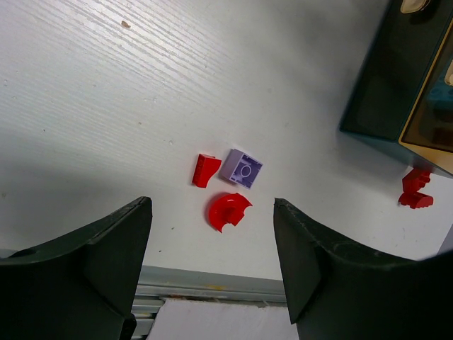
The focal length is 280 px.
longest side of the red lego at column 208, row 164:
3.3 cm
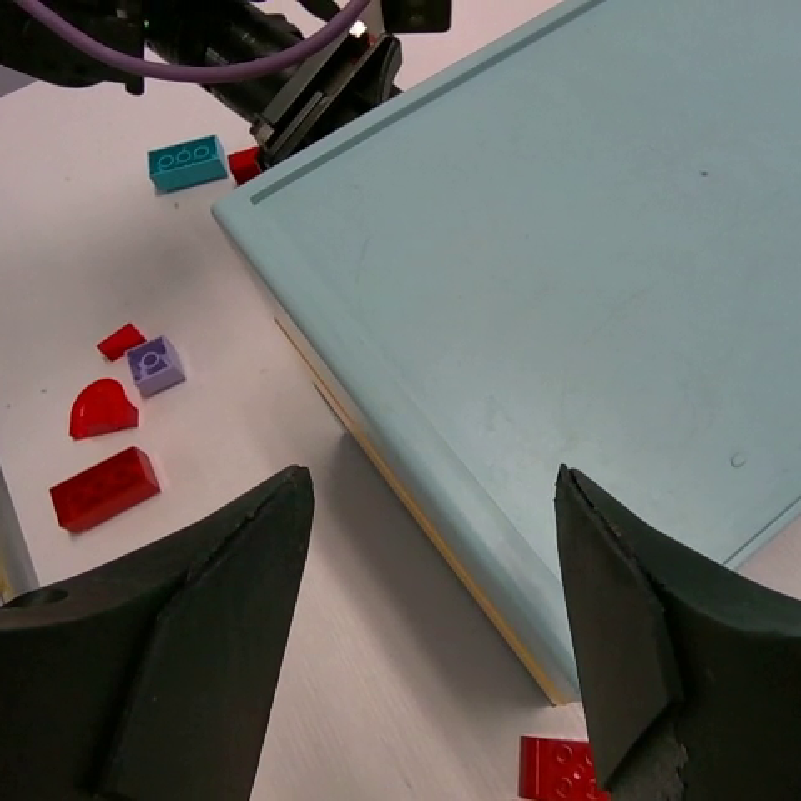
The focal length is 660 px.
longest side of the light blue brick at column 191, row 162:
7.1 cm
